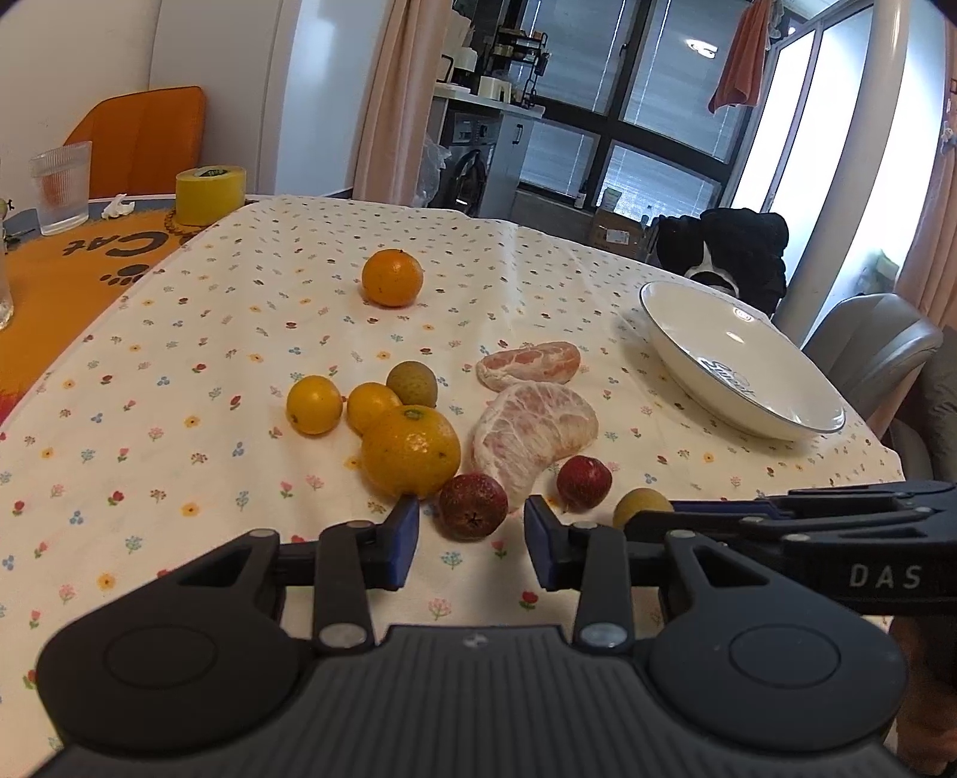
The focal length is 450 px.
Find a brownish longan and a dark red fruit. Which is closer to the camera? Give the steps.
Brownish longan: at (411, 383), depth ≈ 20.7 cm
Dark red fruit: at (473, 506), depth ≈ 15.8 cm
Comparison: 15.8 < 20.7
Closer to the camera: dark red fruit
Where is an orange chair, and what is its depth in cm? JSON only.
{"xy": [144, 138], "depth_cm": 66.9}
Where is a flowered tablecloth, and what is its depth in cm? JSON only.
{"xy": [180, 467], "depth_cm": 15.6}
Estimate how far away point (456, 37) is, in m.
1.272
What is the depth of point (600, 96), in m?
2.221
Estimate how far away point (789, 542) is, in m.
0.087
